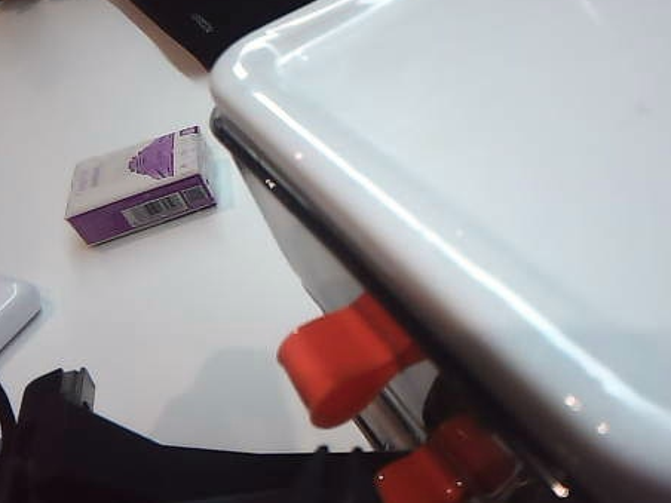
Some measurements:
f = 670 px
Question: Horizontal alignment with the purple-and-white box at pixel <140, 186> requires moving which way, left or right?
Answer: left

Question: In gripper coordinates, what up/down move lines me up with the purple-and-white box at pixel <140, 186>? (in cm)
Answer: 10 down

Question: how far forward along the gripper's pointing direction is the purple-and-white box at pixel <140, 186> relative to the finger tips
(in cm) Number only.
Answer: 25

